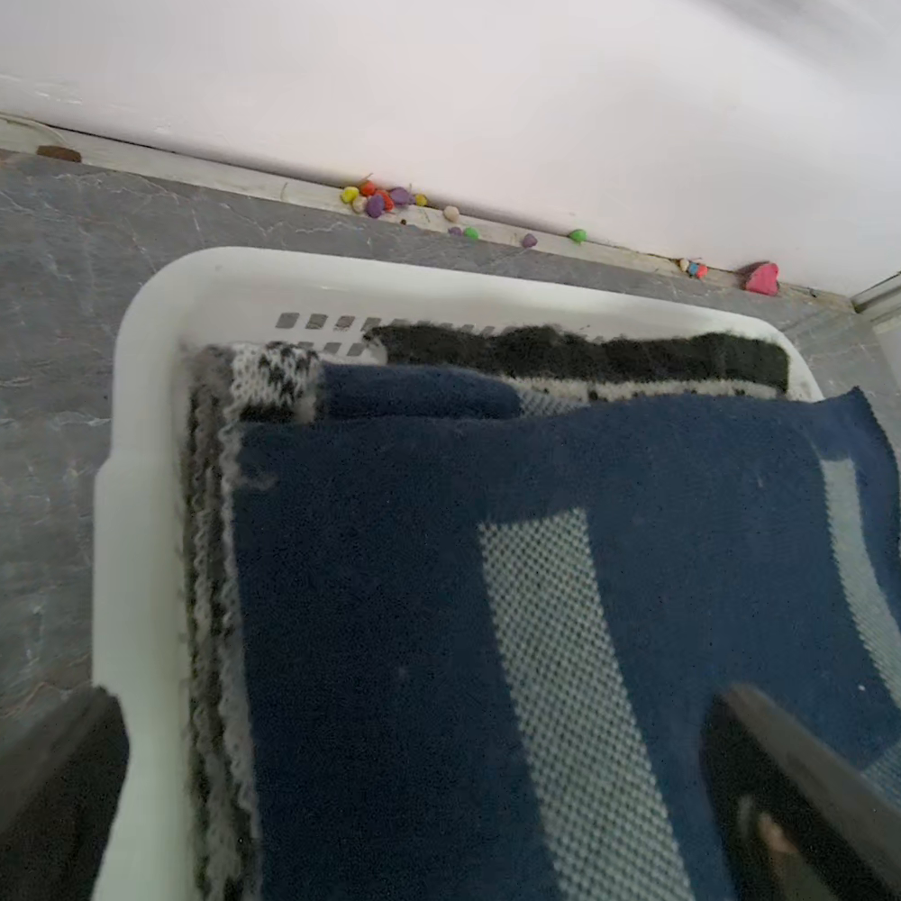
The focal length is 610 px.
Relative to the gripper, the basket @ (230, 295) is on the left.
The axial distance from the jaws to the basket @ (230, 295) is 107 mm.
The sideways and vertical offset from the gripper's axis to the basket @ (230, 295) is 50 mm left and 27 mm up.
